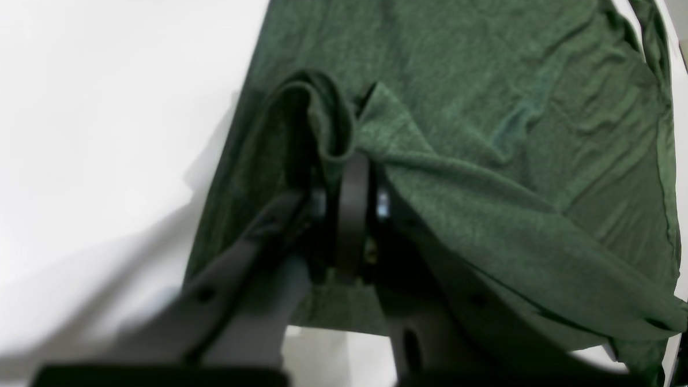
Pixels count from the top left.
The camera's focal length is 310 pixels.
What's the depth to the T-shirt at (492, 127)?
Roughly 200 mm
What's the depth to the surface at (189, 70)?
Roughly 113 mm
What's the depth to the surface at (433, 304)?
Roughly 67 mm
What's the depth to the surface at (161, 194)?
Roughly 106 mm
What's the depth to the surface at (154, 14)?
Roughly 107 mm
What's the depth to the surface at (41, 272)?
Roughly 89 mm
